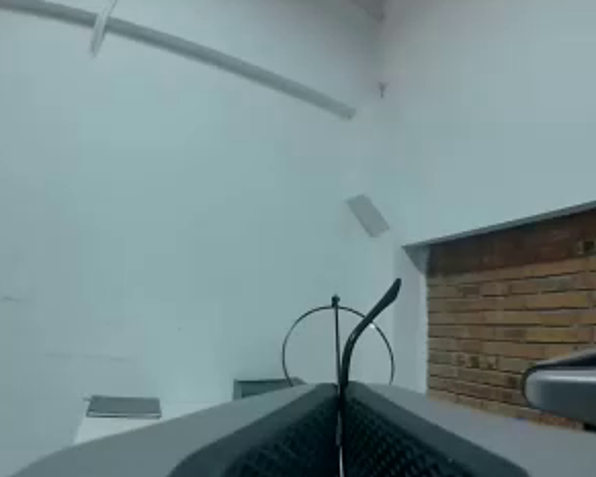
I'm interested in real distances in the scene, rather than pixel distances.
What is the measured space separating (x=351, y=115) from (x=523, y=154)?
958 mm

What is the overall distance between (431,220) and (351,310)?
1.856 feet

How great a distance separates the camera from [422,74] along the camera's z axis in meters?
1.52

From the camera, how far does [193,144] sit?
123.6 cm

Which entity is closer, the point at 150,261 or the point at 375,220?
the point at 150,261

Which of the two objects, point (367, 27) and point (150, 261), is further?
point (367, 27)

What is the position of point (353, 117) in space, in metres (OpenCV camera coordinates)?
(0.304, -0.692, 1.674)

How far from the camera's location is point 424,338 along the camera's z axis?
143.2 cm

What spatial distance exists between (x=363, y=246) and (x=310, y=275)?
0.36 m

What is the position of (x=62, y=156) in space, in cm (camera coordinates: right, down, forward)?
(-86.4, -29.2, 99.5)

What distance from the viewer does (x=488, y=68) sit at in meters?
1.16

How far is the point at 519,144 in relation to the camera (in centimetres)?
101.3

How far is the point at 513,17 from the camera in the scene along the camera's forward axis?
1.05 metres

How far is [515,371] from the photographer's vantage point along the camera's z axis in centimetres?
99.3

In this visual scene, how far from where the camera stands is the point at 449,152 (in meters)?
1.31

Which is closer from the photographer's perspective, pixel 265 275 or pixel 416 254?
pixel 265 275

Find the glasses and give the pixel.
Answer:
(343, 328)

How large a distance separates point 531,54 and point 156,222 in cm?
167.7
